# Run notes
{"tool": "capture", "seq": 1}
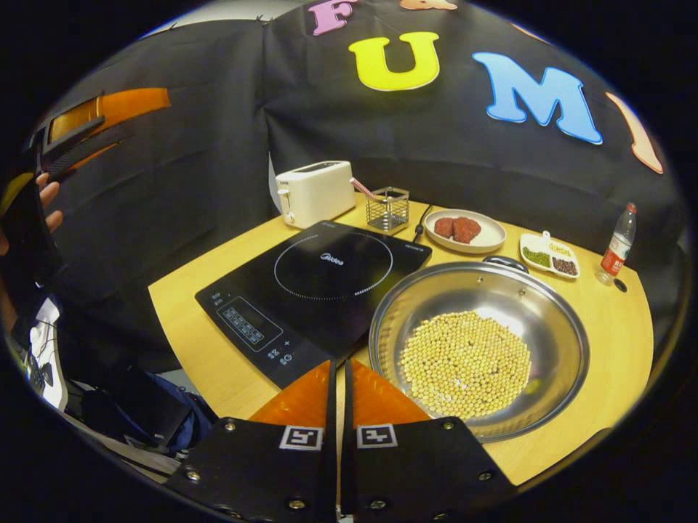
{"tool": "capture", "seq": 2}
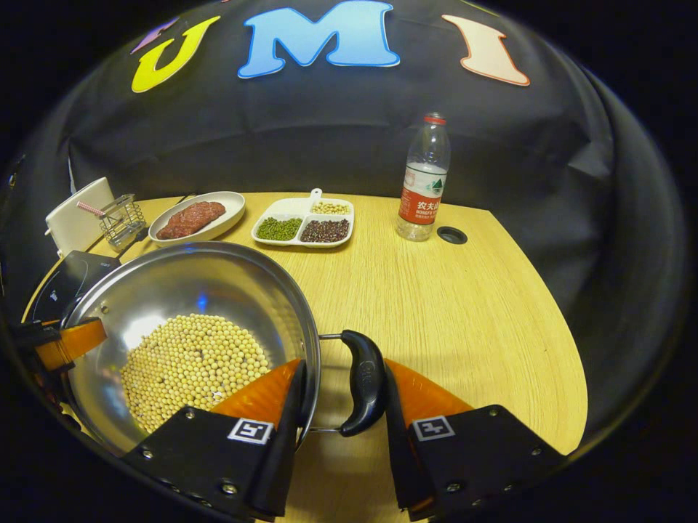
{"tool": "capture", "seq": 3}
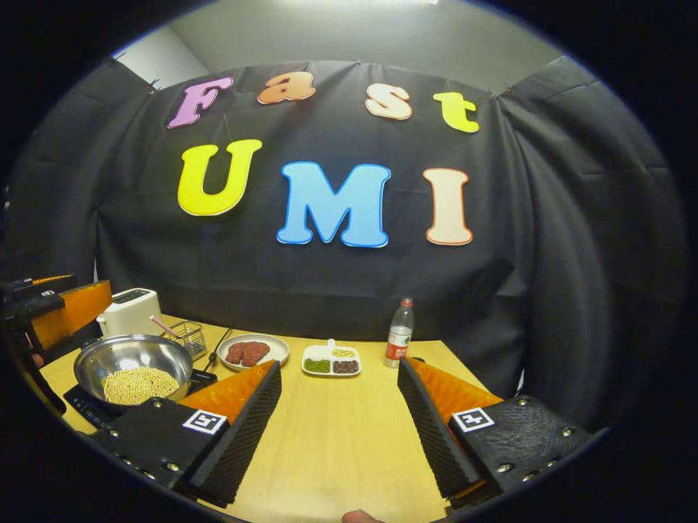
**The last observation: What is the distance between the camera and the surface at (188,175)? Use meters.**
0.675 m

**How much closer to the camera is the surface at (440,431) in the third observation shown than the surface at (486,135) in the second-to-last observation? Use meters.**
0.300 m

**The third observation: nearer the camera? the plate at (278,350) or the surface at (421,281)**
The plate at (278,350)

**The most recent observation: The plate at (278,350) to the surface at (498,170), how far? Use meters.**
1.077 m

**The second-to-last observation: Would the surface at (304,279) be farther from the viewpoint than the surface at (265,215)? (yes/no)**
No

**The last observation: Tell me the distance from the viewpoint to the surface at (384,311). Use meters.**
0.754 m

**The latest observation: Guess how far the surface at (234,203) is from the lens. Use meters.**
0.709 m

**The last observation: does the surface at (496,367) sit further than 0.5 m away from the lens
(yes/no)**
Yes

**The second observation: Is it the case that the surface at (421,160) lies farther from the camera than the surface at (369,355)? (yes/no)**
Yes

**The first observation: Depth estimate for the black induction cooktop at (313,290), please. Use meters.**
0.337 m

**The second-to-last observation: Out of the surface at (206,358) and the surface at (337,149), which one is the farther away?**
The surface at (337,149)

